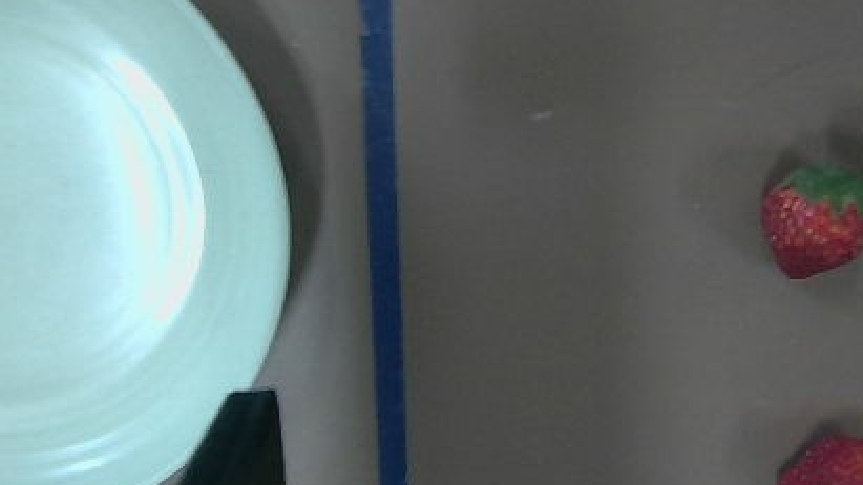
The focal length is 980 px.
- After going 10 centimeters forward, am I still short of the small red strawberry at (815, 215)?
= yes
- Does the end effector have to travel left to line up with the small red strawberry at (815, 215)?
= no
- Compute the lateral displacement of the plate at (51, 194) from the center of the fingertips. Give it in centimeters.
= left by 15.3
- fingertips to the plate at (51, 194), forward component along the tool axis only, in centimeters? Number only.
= 14.0
